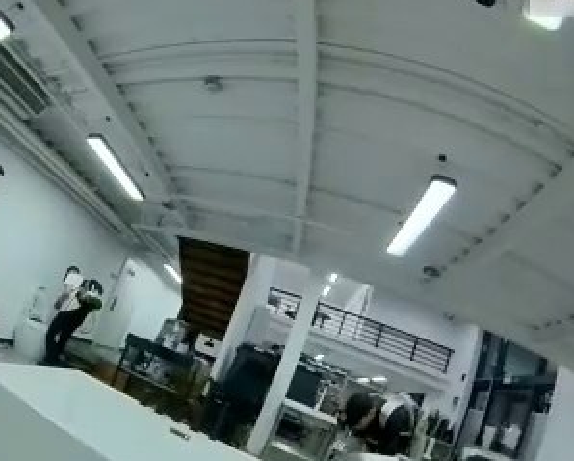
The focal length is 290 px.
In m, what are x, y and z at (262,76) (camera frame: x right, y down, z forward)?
(-0.117, -1.202, 2.366)

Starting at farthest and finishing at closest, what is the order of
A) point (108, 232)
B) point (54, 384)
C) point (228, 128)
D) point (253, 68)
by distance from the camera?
point (108, 232)
point (228, 128)
point (253, 68)
point (54, 384)

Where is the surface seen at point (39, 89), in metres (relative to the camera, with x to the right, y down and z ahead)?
(-2.269, -1.689, 2.327)

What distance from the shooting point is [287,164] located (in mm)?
3251

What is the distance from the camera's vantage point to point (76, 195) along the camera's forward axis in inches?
154.72

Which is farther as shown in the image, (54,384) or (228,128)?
(228,128)

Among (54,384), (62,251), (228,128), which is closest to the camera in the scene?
(54,384)

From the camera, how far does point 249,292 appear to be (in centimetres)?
466.2

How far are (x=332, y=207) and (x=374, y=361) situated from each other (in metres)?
7.568

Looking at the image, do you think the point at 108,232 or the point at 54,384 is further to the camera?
the point at 108,232

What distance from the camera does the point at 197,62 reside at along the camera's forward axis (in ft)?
7.557

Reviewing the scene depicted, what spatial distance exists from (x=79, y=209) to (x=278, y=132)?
3.523 metres

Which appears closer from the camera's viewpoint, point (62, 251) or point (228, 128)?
point (228, 128)

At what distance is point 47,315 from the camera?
11.267 ft

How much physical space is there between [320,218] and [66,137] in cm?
347.8

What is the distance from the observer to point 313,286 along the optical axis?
14.289 feet

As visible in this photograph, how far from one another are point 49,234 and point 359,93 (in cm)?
426.3

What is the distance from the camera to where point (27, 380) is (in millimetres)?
805

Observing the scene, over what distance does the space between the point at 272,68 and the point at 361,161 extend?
1134mm

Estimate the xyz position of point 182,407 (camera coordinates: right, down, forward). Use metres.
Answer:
(-1.281, 2.364, 3.251)

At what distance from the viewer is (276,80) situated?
2382 mm

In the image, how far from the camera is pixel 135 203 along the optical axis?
15.152 feet

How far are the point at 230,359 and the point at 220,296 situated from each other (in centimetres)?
163.6
